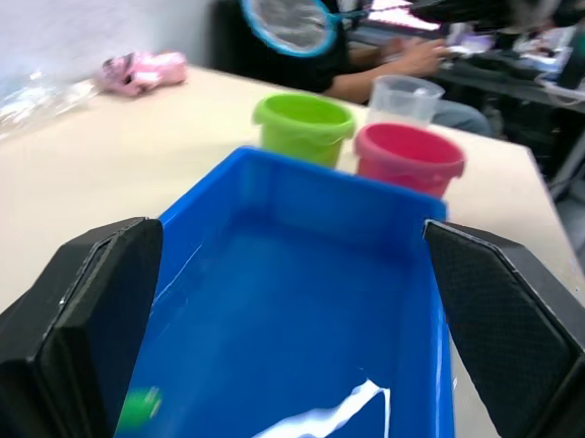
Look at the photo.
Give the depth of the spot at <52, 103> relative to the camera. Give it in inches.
The depth is 22.7 in.
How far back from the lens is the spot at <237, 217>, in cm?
I'd estimate 38.4 cm.
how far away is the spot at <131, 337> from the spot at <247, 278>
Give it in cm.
25.3 cm
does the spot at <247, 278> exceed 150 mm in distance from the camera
Yes
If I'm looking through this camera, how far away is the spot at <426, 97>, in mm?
Maybe 541 mm.
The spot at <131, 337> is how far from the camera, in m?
About 0.077 m.
